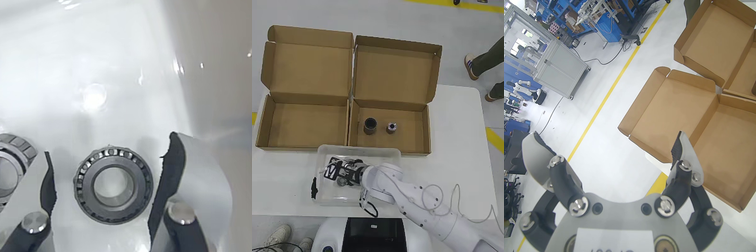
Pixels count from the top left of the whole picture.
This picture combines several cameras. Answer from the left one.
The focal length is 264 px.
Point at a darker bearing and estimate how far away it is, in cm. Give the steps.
Position in the image: (114, 190)
Opposite edges: (85, 214), (141, 157)
Size in pixels = sqrt((141 - 85)^2 + (214 - 157)^2) = 80 px
True size ≈ 3.9 cm
Depth = focal length * true size / size in pixels = 264 * 3.9 / 80 = 12.9 cm
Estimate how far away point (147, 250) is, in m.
0.146
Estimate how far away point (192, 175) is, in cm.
9.1
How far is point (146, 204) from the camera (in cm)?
12.8
